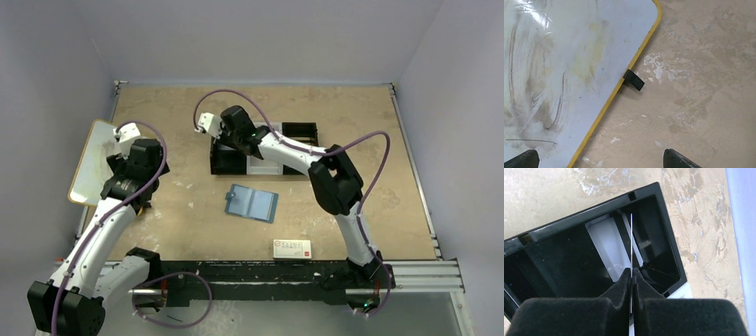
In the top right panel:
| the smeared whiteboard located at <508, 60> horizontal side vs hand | left |
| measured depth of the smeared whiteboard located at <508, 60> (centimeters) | 24 |
